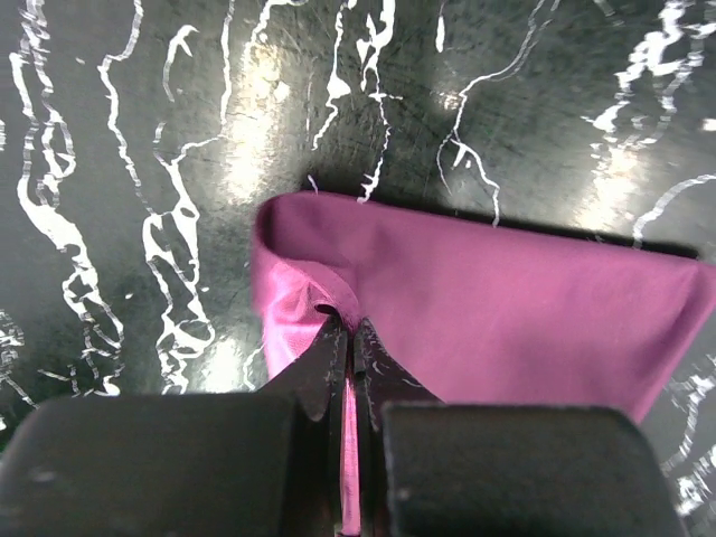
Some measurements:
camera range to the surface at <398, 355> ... 207 mm.
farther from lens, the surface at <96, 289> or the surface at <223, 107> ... The surface at <96, 289>.
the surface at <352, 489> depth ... 84 mm.
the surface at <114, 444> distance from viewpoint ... 31 mm.
